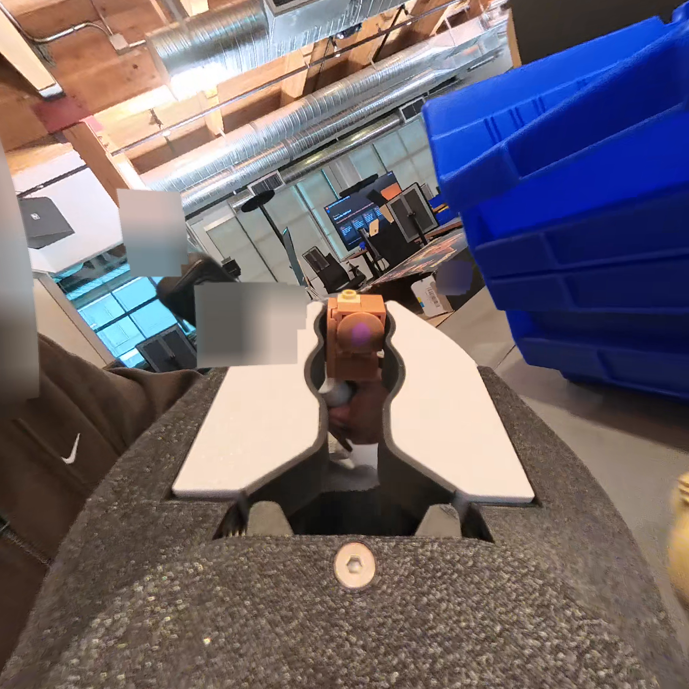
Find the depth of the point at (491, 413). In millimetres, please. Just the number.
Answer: 80
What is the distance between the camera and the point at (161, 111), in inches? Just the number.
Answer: 151.7
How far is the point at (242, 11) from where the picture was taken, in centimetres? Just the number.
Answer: 227.6
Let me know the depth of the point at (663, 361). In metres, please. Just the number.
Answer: 0.163
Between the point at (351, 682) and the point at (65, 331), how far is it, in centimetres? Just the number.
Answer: 460.1
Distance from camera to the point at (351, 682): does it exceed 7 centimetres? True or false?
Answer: false
